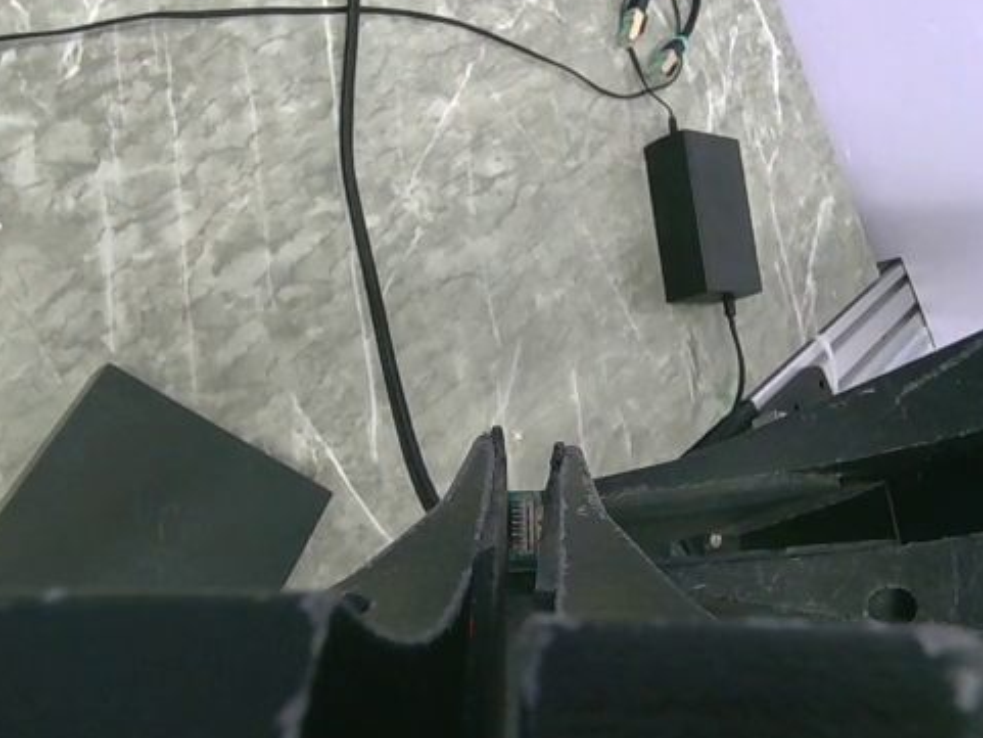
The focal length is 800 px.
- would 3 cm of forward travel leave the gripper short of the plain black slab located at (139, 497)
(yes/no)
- yes
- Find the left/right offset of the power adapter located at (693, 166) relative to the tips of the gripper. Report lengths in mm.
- From here, 77 mm to the right.
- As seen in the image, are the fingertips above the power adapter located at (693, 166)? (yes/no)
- No.
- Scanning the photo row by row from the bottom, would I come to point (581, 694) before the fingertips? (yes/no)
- Yes.
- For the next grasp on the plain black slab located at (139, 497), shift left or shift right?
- My answer: left.
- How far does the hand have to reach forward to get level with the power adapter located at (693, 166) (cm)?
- It's 33.1 cm.
